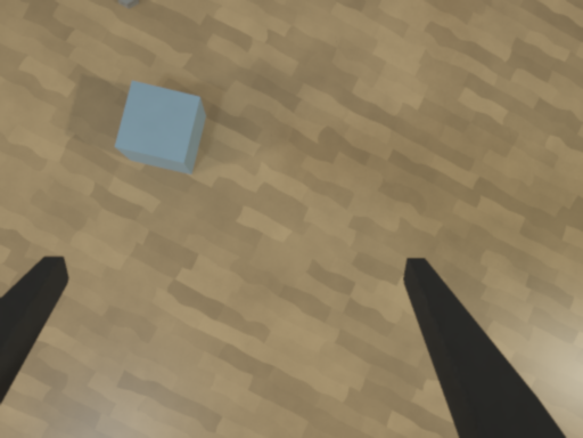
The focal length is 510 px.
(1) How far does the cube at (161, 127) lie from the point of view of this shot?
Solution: 368 millimetres.
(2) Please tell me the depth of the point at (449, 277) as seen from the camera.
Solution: 427 millimetres.
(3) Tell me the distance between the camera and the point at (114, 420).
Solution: 397 millimetres.
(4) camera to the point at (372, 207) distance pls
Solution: 427 millimetres.
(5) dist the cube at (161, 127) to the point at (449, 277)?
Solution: 259 millimetres.
